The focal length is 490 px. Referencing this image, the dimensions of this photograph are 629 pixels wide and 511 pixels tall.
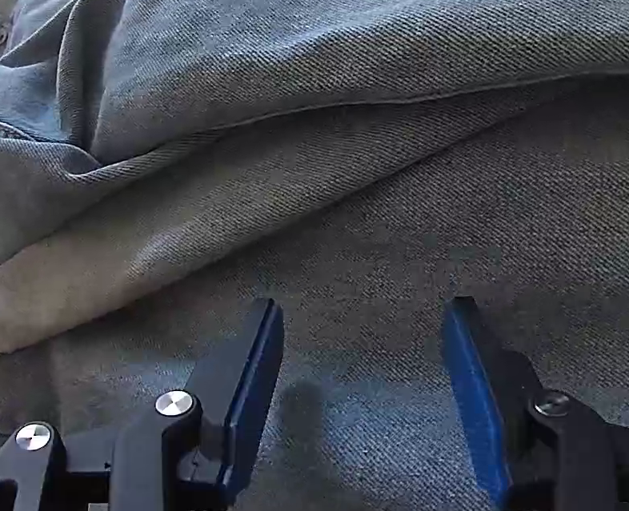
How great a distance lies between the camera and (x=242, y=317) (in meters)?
0.146

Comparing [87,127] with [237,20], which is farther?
[87,127]

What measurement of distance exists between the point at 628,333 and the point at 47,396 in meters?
0.201

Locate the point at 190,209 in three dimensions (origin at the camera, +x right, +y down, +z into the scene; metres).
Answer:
(-0.038, -0.013, 0.145)

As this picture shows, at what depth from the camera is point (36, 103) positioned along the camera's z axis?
0.571 ft

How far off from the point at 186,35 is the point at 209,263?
2.83 inches

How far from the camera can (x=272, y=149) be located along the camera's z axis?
0.136 metres

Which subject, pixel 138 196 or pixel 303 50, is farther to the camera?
pixel 138 196

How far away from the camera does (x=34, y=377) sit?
0.590ft

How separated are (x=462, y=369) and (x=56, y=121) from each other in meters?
0.166

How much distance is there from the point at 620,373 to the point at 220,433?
8.6cm

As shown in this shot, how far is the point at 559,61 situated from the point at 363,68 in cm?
4.7

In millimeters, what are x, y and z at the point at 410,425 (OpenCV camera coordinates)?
(23, 43, 115)

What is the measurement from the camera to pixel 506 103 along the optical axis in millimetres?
112

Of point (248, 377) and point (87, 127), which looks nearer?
point (248, 377)

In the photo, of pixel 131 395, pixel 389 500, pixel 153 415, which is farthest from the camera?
pixel 131 395

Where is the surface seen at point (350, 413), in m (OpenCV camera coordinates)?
(0.009, 0.041, 0.123)

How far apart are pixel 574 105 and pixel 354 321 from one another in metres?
0.082

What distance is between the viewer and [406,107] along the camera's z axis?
12.0 cm

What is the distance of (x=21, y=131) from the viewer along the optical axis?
6.33 inches

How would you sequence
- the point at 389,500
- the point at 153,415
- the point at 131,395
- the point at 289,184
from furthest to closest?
the point at 131,395, the point at 289,184, the point at 389,500, the point at 153,415

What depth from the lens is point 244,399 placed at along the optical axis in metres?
0.088

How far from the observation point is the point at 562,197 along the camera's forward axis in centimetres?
10.6
